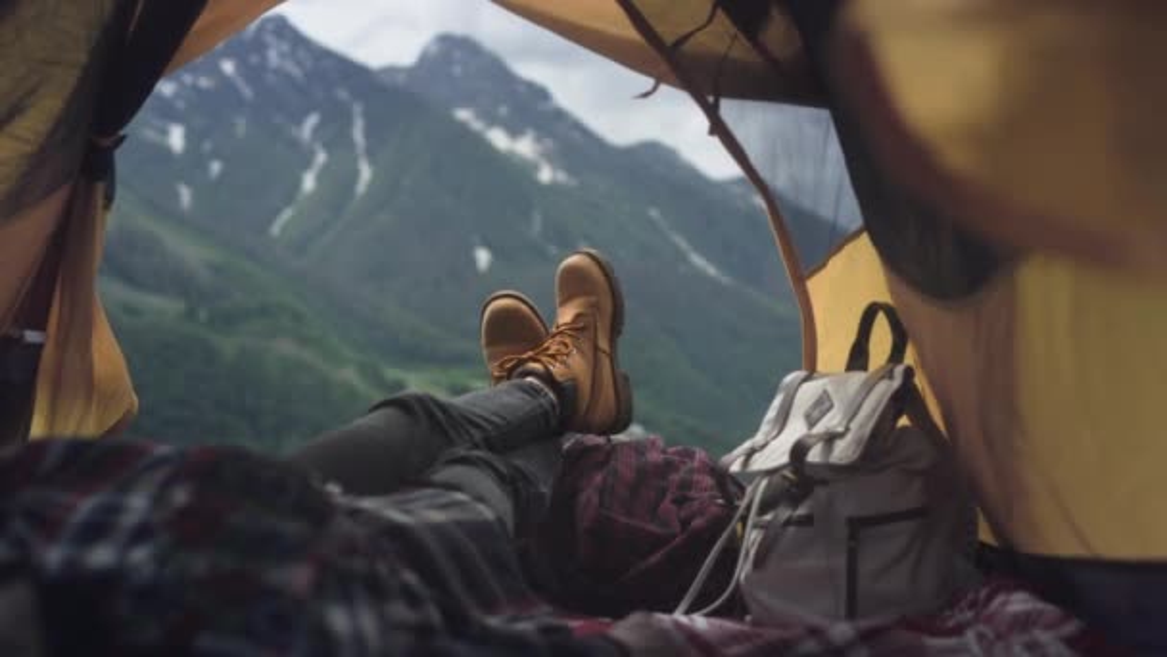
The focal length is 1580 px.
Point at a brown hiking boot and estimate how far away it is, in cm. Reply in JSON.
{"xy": [584, 348], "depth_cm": 261.7}
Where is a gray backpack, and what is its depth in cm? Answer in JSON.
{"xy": [845, 500], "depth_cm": 192.1}
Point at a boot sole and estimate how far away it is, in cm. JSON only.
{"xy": [617, 333], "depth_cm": 275.5}
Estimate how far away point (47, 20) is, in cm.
209.3
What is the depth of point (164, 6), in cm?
219.5
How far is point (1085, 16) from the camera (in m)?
1.553
